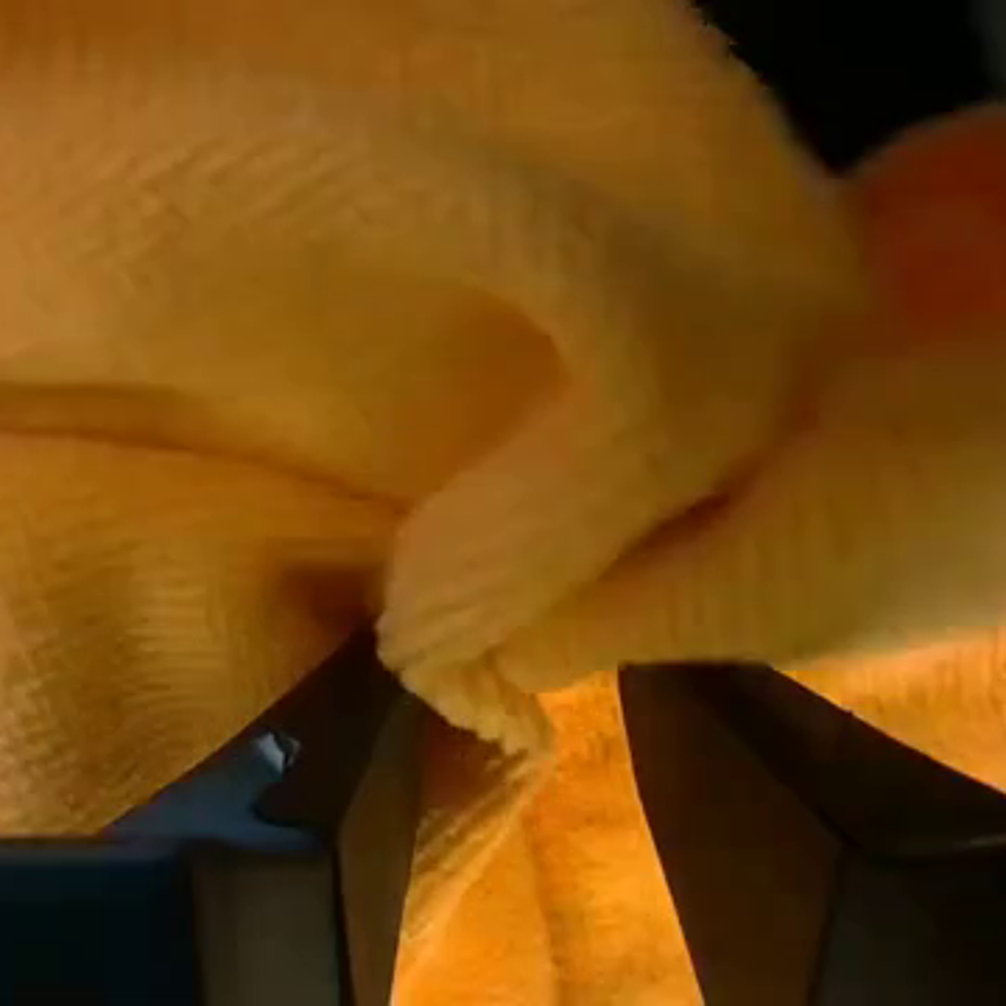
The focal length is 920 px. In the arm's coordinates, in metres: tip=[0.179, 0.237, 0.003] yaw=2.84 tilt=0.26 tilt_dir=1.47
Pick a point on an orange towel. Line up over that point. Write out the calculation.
Orange towel: at (468, 649)
Where the gripper would land: (547, 656)
Offset right in the picture ≈ -0.011 m
Offset up in the picture ≈ 0.018 m
Picture right, in the arm's axes = (cos(yaw), sin(yaw)) = (cos(2.84), sin(2.84)) = (-0.955, 0.297)
Picture up, in the arm's axes = (-sin(yaw), cos(yaw)) = (-0.297, -0.955)
Move = offset right × picture right + offset up × picture up = -0.011 × (-0.955, 0.297) + 0.018 × (-0.297, -0.955) = (0.005, -0.020) m
Goal = tip + move = (0.179, 0.237) + (0.005, -0.020) = (0.184, 0.217) m
Length of the move = √(0.005² + (-0.020)²) = 0.021 m
Lined up before the move (within 0.02 m)? 0.021 ≥ 0.02, so no
